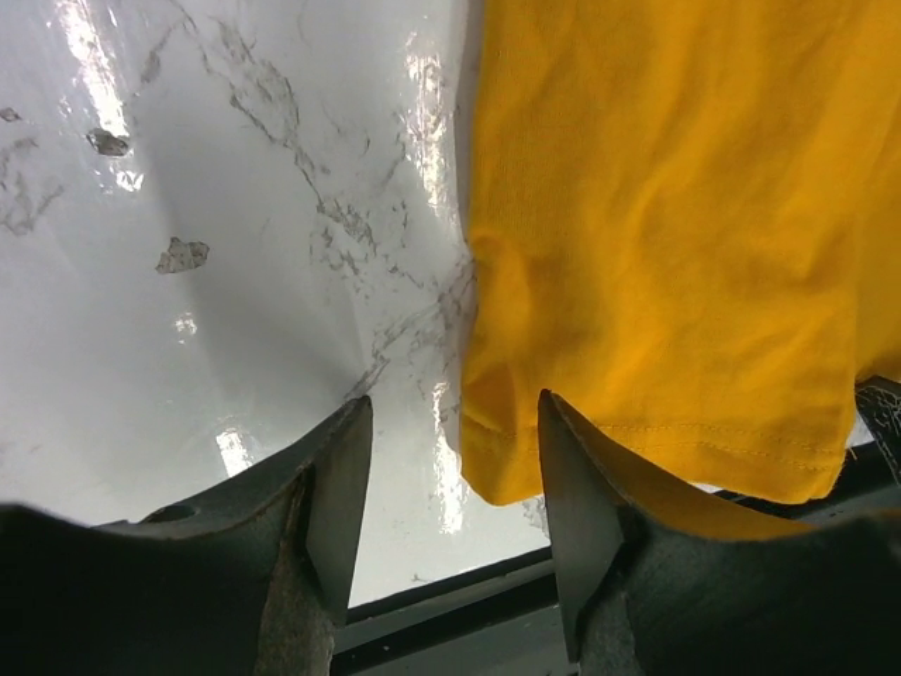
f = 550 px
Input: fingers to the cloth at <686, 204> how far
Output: ~7.8 centimeters.
